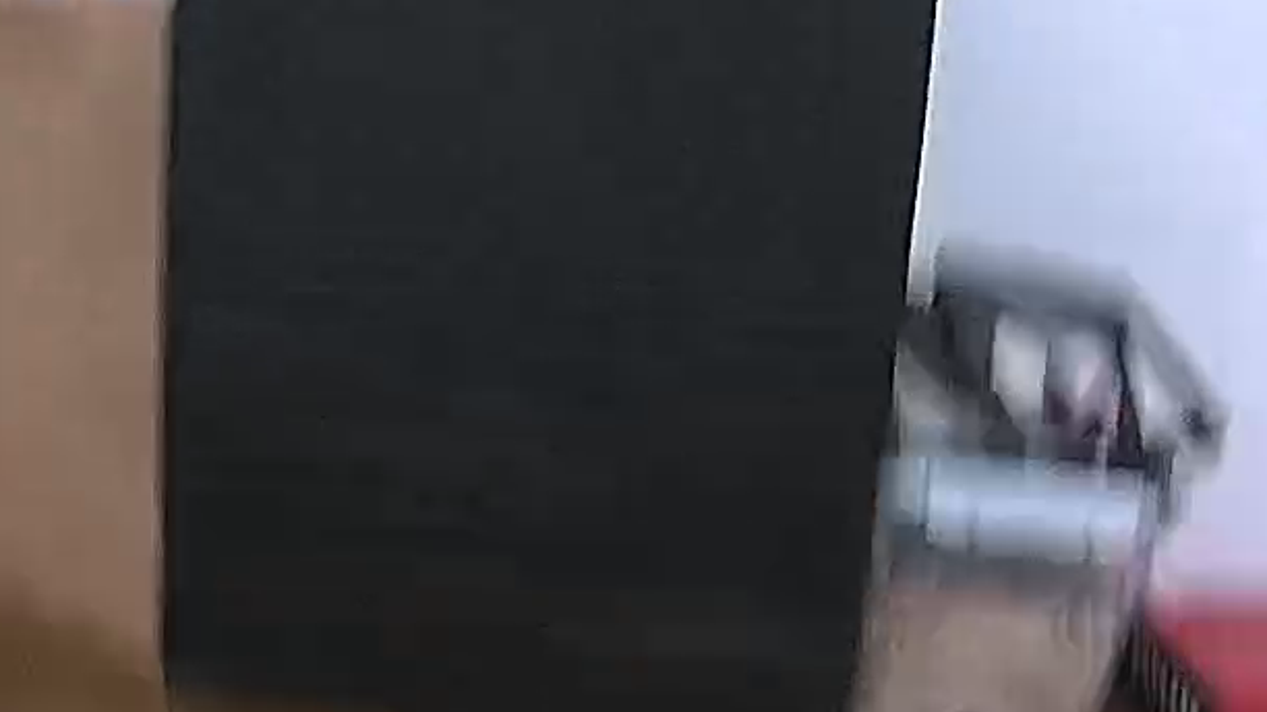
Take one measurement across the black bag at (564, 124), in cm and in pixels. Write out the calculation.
Physical span ≈ 24.8 cm
Edge pixels: (172, 90), (917, 156)
Span in the image = sqrt((917 - 172)^2 + (156 - 90)^2) = 748 px
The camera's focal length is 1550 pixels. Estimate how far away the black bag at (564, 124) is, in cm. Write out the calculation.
Depth = focal length * physical span / span in the image = 1550 * 24.8 / 748 = 51.4 cm
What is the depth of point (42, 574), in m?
0.62
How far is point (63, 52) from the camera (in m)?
0.57
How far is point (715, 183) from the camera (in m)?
0.48
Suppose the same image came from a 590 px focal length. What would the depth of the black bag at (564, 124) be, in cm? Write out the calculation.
Depth = focal length * physical span / span in the image = 590 * 24.8 / 748 = 19.6 cm
